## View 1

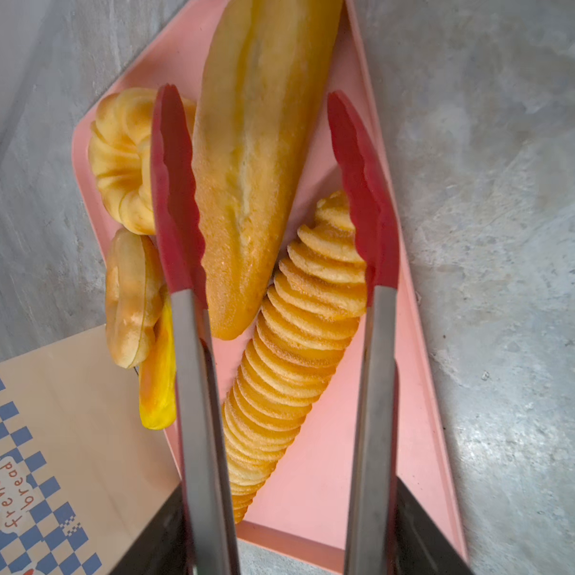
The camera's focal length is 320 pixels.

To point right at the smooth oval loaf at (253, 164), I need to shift 2.0cm to the left and 7.5cm up.
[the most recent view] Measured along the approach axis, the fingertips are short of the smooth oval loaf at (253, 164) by 10.2cm.
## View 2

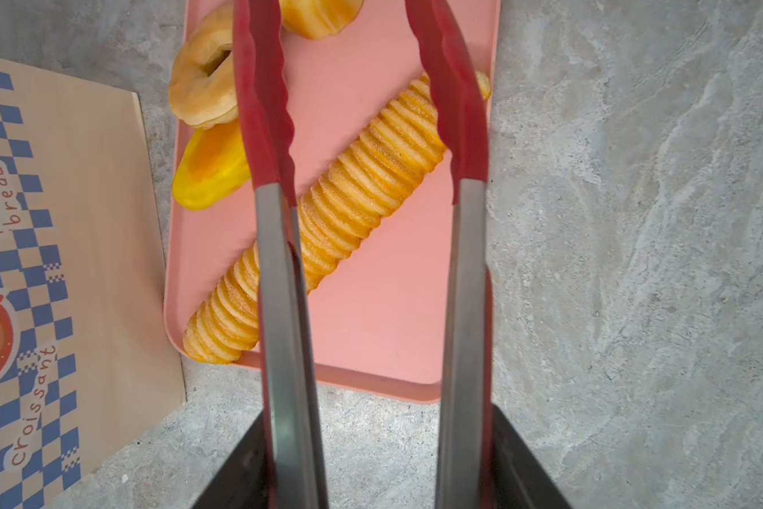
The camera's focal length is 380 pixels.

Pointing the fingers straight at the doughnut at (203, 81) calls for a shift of 13.8cm to the left and 3.3cm up.
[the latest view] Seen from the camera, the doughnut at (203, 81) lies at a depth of 29.3cm.
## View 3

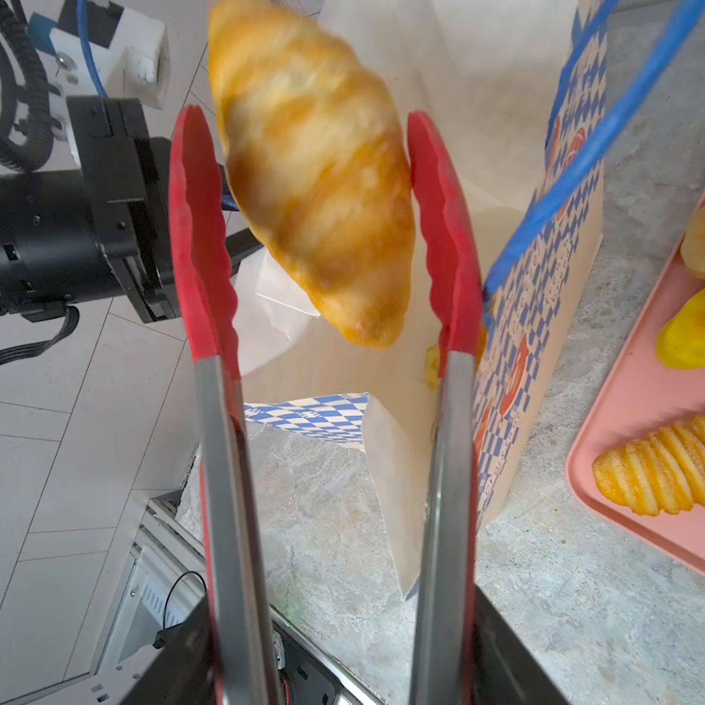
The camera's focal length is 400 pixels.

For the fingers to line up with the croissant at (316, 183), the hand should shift 1.0cm to the left.
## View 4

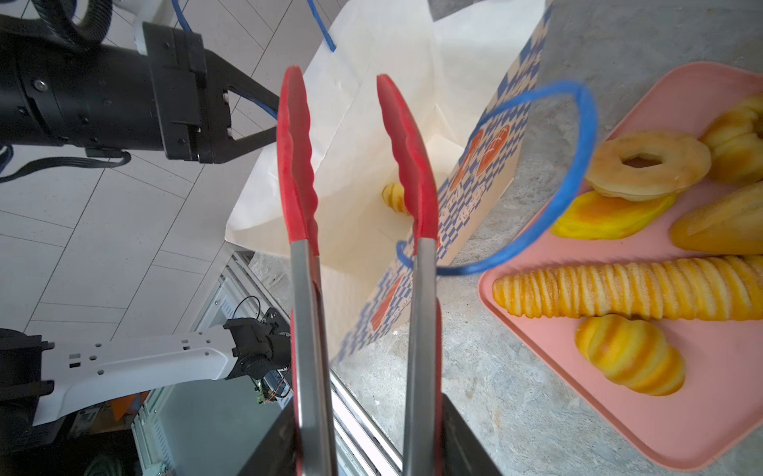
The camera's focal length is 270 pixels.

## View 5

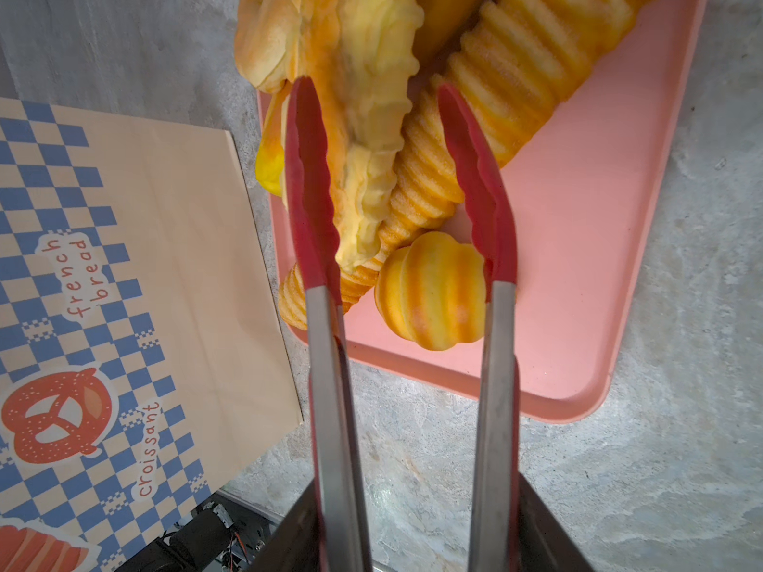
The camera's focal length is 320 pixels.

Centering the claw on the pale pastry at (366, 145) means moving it 2.7cm to the left and 8.1cm up.
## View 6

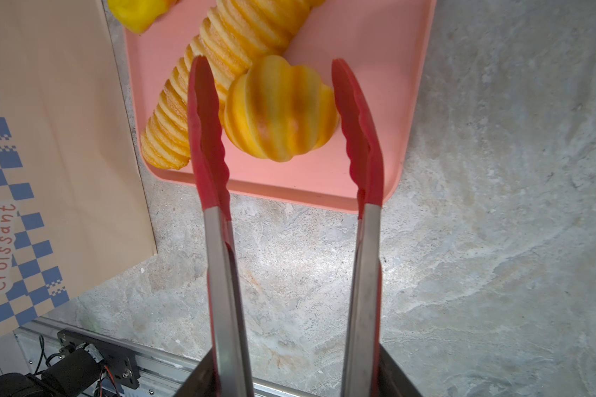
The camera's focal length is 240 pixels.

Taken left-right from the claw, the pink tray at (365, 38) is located 4.8cm to the right.
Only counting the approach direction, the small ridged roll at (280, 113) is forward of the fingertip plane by 11.2cm.
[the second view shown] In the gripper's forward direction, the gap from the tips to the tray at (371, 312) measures 18.8cm.
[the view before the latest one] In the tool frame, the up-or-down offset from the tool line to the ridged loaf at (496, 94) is 10.1cm up.
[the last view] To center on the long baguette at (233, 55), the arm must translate left.
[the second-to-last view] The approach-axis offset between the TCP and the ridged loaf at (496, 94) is 12.1cm.
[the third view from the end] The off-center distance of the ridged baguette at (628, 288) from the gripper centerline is 28.7cm to the right.
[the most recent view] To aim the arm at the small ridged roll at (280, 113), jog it 1.3cm to the left and 7.5cm up.
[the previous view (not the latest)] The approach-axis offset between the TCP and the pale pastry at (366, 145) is 10.5cm.
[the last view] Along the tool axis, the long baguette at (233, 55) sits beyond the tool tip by 15.0cm.
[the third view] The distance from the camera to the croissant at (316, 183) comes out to 12.4cm.
